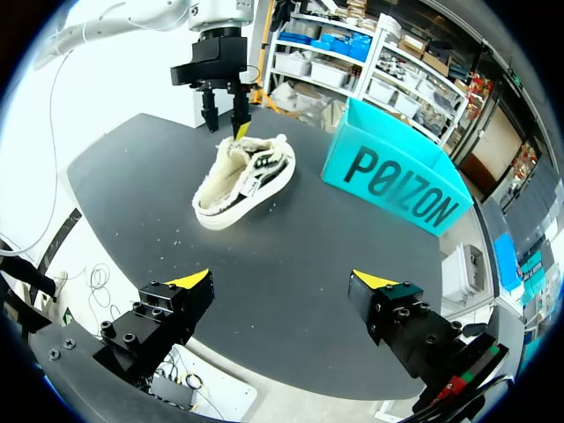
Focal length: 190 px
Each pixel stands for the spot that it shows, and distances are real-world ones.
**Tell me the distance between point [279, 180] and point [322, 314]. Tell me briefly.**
About 24.3 cm apart.

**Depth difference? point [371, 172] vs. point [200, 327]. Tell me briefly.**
16.1 cm, approximately.

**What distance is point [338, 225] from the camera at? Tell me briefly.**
About 36.0 cm.

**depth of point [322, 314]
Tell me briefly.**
Its depth is about 24.9 cm.

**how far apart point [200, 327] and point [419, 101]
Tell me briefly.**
roughly 254.8 cm

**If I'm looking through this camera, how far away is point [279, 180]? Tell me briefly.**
That's 34.2 cm.

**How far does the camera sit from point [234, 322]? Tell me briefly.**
Close to 22.1 cm.

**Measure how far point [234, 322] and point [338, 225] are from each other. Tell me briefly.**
Approximately 25.9 cm.

